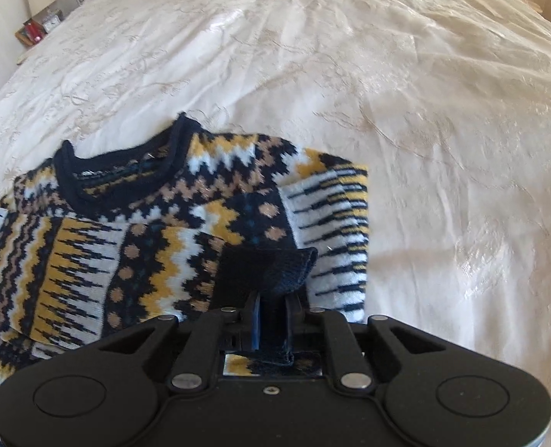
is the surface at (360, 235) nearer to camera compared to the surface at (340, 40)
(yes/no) Yes.
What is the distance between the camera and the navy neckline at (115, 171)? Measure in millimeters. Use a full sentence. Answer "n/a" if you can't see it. The distance from the camera to the navy neckline at (115, 171) comes out to 247mm.
